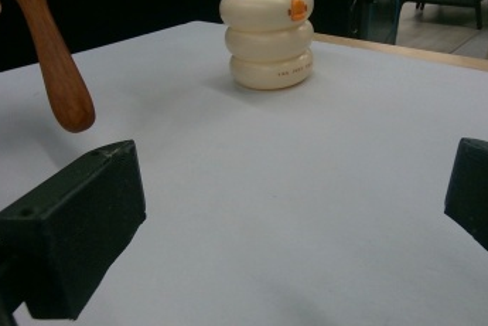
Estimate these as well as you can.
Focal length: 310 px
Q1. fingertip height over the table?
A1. 78 mm.

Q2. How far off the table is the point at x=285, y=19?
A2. 77 mm.

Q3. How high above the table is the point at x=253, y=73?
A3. 23 mm.

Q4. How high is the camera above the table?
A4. 150 mm.

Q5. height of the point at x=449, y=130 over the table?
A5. 0 mm.

